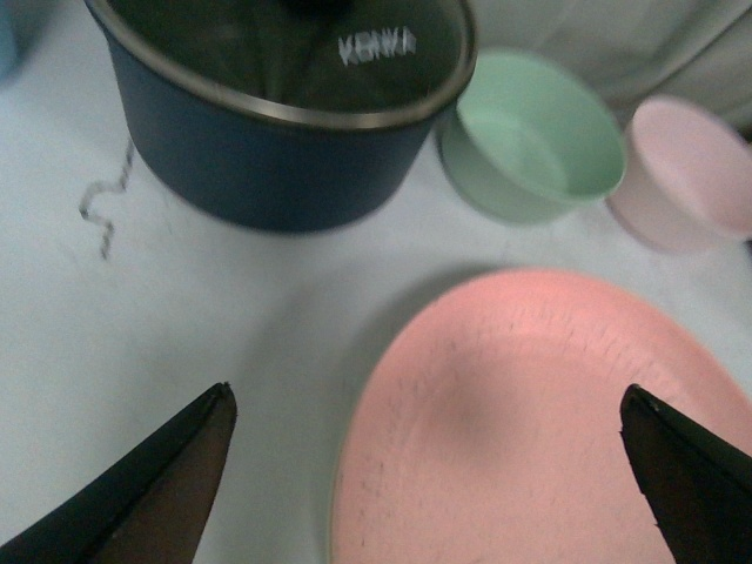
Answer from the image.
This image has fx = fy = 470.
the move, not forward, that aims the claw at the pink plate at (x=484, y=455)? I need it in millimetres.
41 right, then 102 down
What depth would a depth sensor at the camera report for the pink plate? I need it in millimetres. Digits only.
213
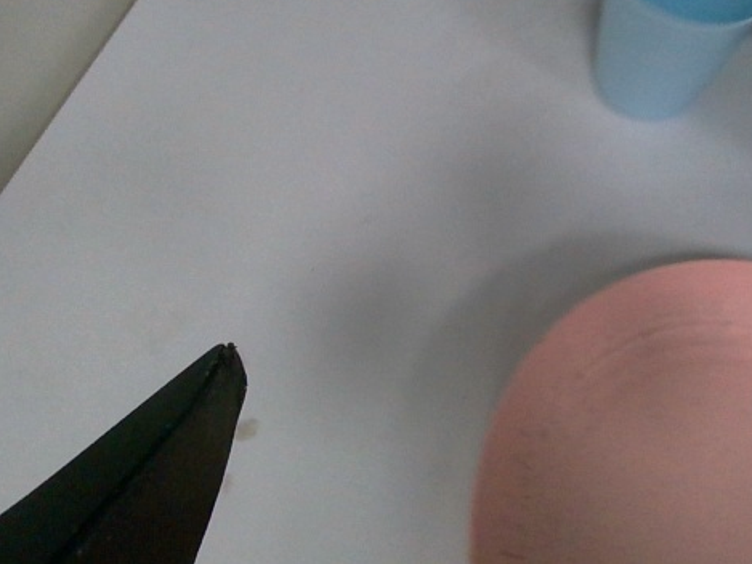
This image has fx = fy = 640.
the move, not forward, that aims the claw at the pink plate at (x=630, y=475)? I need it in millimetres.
76 right, then 162 down
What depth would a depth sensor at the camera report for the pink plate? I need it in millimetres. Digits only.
271
